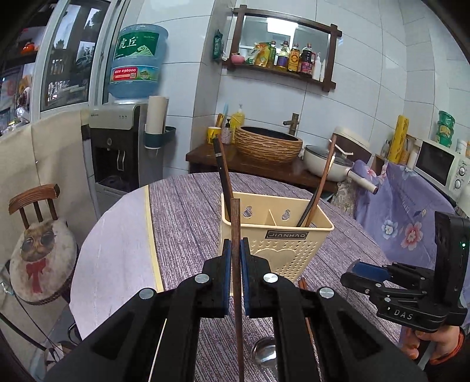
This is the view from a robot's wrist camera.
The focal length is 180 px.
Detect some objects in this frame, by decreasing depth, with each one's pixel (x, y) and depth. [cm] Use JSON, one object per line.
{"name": "yellow pump bottle", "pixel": [237, 120], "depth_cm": 110.0}
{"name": "woven brown basin", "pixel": [263, 145], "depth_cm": 80.8}
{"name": "white pot", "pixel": [315, 158], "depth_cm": 80.1}
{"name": "black water dispenser", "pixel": [122, 164], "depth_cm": 70.6}
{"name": "paper towel roll", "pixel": [157, 111], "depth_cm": 62.6}
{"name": "beige plastic utensil holder", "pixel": [268, 223], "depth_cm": 25.1}

